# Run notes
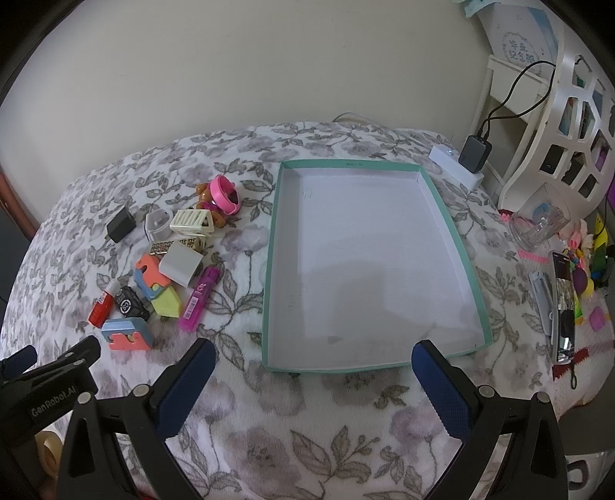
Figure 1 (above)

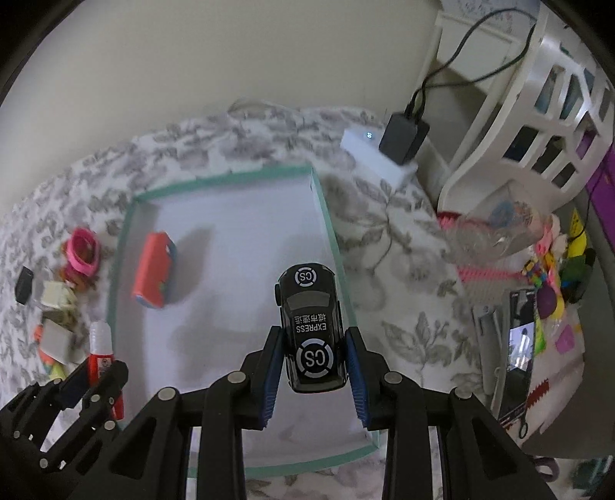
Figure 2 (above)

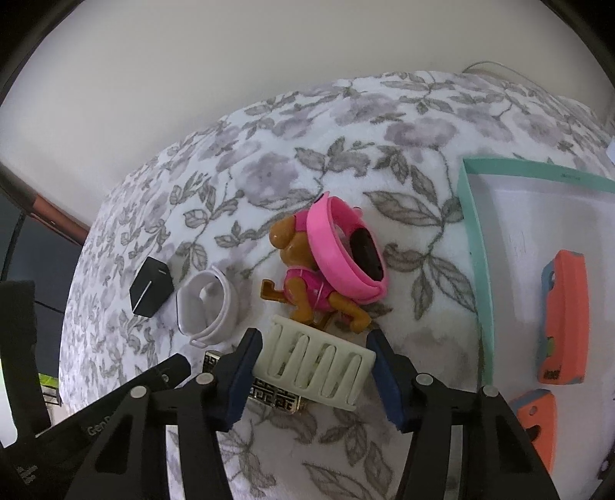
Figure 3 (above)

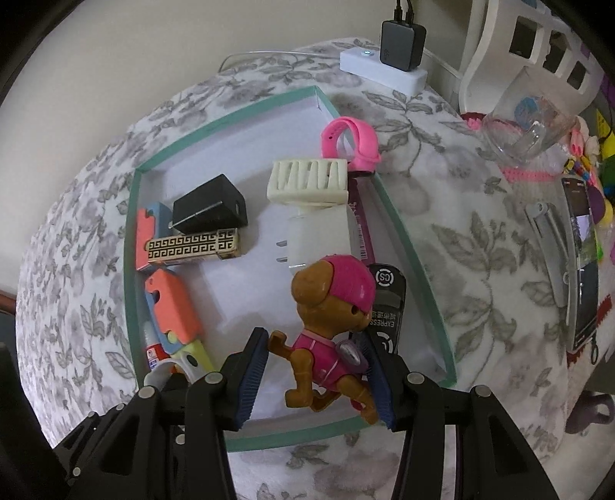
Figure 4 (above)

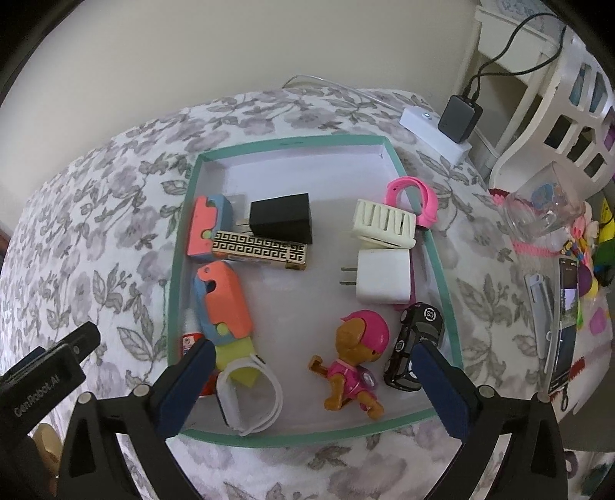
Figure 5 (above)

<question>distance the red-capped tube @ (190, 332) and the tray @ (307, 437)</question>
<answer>approx. 12.3 cm</answer>
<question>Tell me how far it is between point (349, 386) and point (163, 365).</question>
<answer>approx. 16.6 cm</answer>
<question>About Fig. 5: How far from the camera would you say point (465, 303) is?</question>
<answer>approx. 19.8 cm</answer>
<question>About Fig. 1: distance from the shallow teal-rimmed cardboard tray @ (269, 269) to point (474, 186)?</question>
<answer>approx. 39.0 cm</answer>
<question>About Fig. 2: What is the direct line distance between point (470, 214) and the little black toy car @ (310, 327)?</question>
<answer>approx. 31.4 cm</answer>
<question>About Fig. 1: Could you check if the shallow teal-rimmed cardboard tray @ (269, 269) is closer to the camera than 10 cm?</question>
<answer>no</answer>
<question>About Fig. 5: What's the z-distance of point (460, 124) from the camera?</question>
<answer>approx. 22.6 cm</answer>
